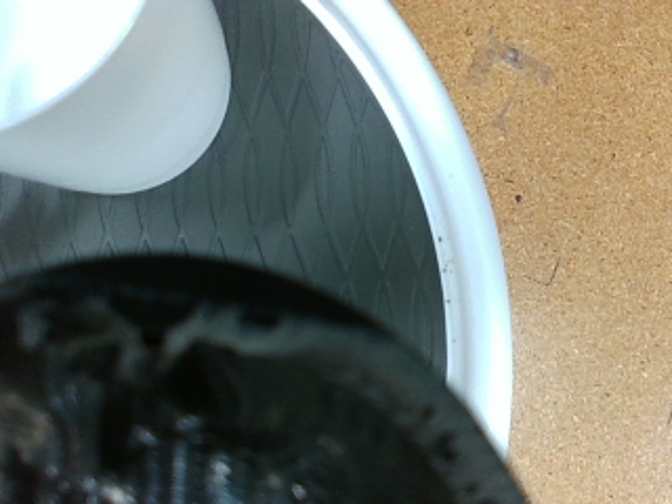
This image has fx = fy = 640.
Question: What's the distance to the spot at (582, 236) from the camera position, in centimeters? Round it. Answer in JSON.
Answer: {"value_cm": 36}

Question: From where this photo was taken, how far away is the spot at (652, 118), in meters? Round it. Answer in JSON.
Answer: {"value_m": 0.36}

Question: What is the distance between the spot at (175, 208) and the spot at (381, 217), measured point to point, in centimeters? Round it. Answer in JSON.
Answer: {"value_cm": 6}

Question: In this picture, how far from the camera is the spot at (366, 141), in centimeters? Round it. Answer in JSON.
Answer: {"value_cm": 18}

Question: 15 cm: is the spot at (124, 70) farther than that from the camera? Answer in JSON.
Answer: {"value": false}

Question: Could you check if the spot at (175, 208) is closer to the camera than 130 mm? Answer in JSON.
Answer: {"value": false}

